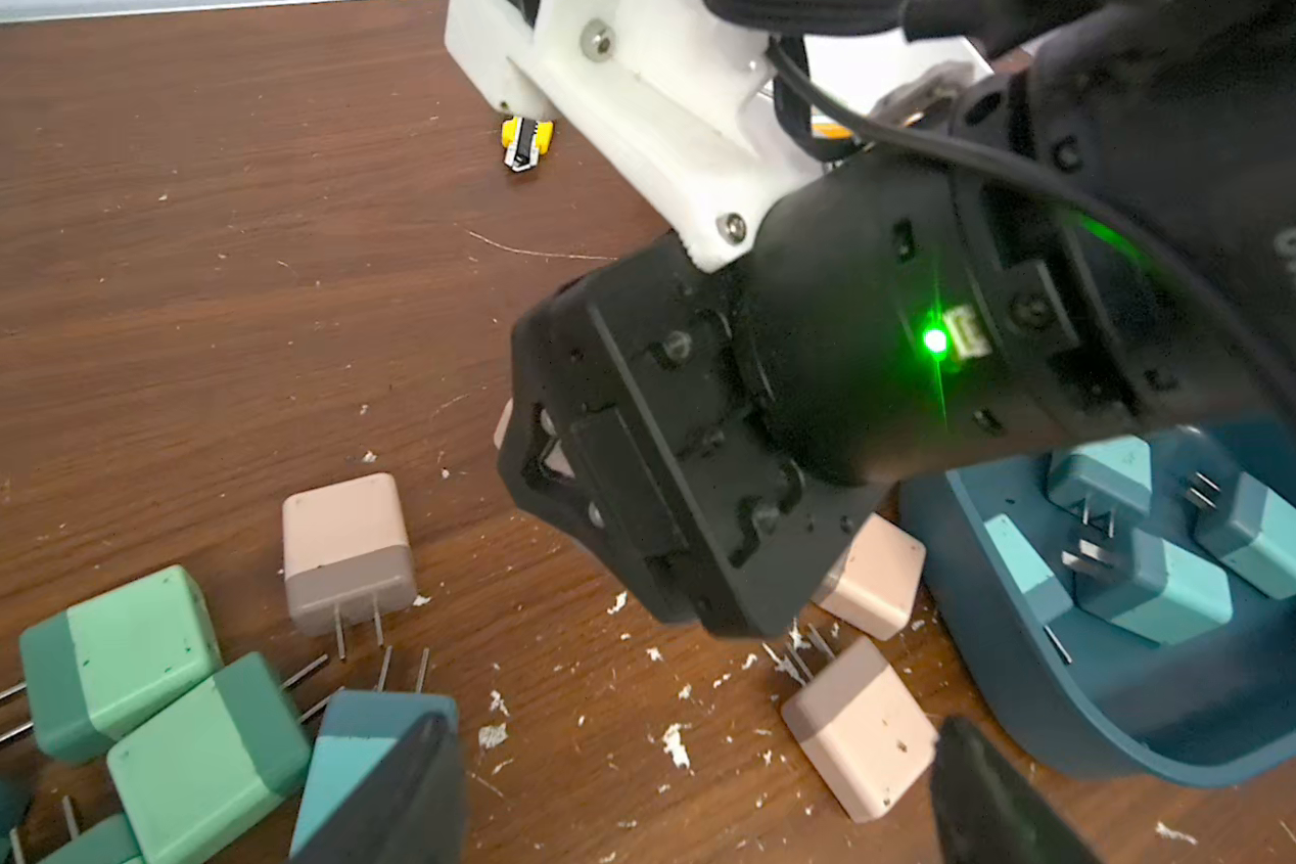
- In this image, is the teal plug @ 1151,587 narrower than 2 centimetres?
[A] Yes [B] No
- B
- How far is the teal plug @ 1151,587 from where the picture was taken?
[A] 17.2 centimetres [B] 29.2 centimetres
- B
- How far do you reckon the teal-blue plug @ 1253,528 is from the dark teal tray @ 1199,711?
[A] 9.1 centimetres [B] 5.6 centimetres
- A
